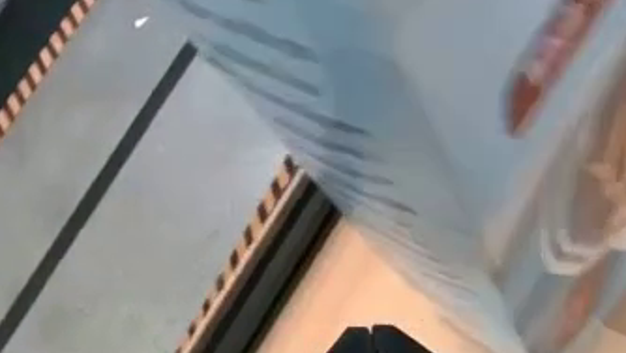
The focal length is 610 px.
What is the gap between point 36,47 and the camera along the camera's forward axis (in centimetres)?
211.6

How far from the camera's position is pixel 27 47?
2146mm

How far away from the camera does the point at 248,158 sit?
1.495m

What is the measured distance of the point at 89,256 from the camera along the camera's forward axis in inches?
61.72

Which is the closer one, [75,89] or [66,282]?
[66,282]

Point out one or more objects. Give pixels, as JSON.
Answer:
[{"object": "cereal box", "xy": [548, 106]}]

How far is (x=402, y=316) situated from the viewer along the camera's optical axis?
0.843ft

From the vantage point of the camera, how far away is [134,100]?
178.6cm

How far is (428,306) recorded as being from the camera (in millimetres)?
254

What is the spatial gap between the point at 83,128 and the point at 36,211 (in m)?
0.279

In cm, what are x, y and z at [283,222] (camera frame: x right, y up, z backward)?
(-1.4, -2.2, -28.6)

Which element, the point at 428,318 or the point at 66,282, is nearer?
the point at 428,318

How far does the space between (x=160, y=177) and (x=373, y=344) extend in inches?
61.16

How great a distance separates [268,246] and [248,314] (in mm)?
33

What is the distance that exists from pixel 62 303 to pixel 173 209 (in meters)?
0.380

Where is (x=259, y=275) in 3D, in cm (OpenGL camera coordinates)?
(-2.5, -4.6, -27.7)

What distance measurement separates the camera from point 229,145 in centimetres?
154.4

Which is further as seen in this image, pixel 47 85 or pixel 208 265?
pixel 47 85
